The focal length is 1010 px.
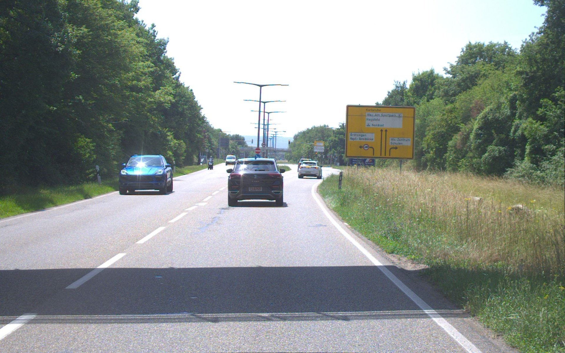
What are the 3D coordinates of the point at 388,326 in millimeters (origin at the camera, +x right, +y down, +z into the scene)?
(969, 1371, 9068)

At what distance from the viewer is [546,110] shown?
70.8 m

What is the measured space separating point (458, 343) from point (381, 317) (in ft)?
4.51

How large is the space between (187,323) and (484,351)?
2.78 metres

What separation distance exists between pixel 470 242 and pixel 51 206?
1560 cm

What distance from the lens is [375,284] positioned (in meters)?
12.3

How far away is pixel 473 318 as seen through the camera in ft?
31.7

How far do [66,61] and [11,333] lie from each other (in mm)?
31634

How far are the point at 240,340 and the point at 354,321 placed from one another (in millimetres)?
1465

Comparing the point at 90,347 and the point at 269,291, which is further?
the point at 269,291

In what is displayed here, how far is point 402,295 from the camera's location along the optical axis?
1130 centimetres

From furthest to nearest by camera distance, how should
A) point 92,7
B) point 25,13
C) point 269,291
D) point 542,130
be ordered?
point 542,130 → point 92,7 → point 25,13 → point 269,291

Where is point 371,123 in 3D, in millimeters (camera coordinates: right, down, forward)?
(5378, -2940, 59727)

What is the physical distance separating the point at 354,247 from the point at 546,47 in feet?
187

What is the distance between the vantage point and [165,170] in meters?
42.1

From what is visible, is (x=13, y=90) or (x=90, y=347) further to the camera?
(x=13, y=90)

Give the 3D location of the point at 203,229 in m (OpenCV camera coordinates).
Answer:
(-1.63, 1.18, 21.32)

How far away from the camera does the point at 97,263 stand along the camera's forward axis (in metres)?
14.2

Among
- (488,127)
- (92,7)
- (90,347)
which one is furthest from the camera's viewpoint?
(488,127)

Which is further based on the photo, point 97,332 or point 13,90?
point 13,90

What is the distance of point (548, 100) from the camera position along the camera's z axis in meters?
72.0

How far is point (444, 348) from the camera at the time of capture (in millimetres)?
8133

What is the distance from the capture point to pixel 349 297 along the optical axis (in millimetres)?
11083
